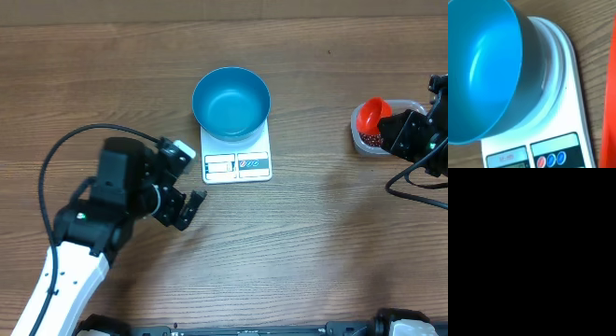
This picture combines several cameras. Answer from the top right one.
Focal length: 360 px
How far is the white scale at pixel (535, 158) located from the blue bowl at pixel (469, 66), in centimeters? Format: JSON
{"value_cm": 14.6}
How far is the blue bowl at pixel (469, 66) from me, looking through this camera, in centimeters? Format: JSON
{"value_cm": 47.8}
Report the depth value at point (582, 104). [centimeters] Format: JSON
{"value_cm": 39.8}
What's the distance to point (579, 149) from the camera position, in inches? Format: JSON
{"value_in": 15.2}
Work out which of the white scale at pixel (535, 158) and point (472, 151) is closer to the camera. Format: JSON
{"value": "white scale at pixel (535, 158)"}
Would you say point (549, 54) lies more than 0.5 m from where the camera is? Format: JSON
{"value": false}
